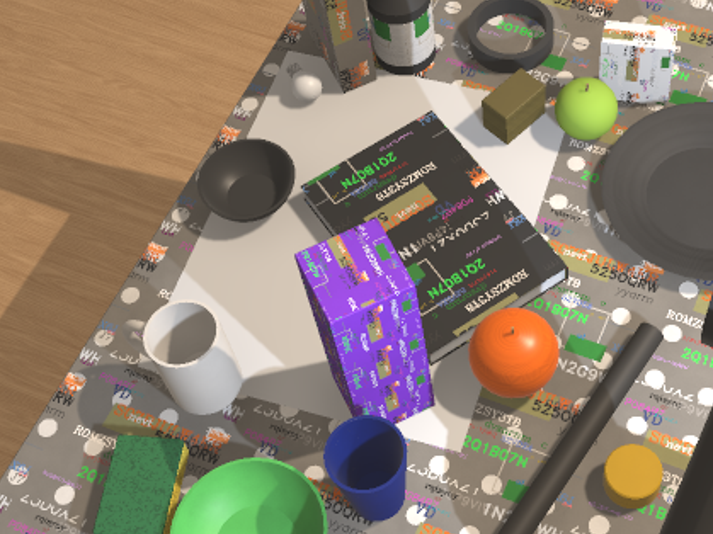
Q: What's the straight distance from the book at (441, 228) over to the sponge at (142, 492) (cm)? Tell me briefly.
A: Around 36.4 cm, point to point.
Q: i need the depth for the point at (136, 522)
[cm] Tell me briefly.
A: That's 110.3 cm.
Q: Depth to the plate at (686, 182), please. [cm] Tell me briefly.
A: Maybe 123.4 cm.
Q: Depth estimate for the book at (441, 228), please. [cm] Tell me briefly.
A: Depth: 121.9 cm.
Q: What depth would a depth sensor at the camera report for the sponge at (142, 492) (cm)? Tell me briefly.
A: That's 111.7 cm.
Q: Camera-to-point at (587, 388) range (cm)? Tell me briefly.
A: 114.1 cm, roughly.
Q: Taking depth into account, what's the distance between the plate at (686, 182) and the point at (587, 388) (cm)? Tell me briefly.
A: Close to 24.2 cm.
